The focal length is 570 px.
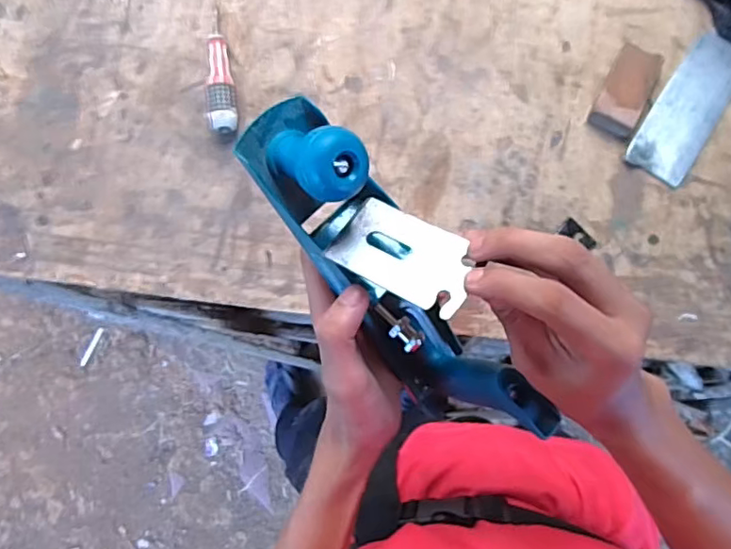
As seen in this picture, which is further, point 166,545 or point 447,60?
point 166,545

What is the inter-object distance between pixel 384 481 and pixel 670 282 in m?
0.38

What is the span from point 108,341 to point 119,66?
3.718ft

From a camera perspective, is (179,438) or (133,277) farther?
(179,438)

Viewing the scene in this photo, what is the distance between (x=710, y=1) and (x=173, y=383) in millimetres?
1449

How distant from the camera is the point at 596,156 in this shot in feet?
2.12

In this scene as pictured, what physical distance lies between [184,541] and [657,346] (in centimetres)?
135.3

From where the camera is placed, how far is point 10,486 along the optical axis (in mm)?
1598

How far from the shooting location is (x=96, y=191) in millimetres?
657

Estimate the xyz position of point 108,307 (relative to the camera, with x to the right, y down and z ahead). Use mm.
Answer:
(-350, 46, 806)

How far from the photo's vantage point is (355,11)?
67.7 cm

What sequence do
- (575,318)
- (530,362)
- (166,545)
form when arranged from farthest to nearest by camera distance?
1. (166,545)
2. (530,362)
3. (575,318)

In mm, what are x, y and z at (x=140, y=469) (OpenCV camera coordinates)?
(-601, 522, 1576)

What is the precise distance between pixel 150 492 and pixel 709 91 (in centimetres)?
154.7

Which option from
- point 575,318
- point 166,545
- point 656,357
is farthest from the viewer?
point 166,545

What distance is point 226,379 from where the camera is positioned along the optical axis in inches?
61.91

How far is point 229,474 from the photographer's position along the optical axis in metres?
1.53

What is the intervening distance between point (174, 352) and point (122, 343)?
159 millimetres

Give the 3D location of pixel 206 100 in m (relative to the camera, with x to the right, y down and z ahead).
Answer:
(-0.178, -0.196, 0.659)

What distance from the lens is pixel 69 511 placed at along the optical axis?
156.2cm

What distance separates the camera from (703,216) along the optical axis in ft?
2.06

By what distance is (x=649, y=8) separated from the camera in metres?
0.67

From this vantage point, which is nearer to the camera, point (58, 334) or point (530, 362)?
point (530, 362)
